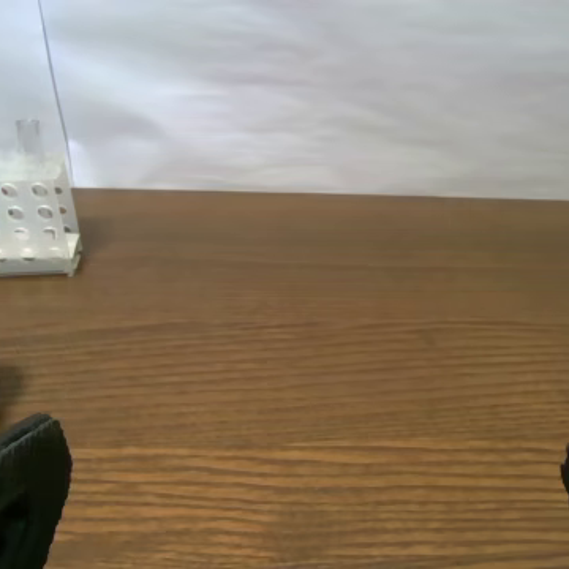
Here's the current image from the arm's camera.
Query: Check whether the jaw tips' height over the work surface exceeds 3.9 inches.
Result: Yes
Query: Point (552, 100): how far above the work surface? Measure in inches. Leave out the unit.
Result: 5
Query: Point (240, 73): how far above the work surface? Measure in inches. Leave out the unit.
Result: 5
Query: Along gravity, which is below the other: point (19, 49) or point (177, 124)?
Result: point (177, 124)
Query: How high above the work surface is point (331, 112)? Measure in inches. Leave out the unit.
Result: 4
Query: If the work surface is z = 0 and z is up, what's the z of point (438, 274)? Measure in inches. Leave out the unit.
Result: 0
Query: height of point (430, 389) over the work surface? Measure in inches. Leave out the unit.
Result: 0
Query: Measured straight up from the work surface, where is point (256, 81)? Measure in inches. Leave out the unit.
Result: 5
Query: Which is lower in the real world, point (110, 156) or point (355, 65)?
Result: point (110, 156)
